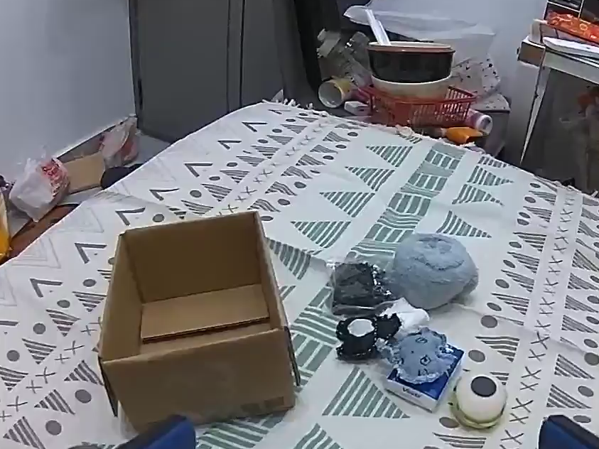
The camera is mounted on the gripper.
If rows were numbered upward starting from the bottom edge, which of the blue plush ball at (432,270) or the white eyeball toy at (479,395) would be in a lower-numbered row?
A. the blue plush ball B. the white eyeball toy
B

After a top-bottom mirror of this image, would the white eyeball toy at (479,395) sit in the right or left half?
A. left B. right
B

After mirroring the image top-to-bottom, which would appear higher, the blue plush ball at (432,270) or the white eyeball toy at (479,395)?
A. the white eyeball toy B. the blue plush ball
A

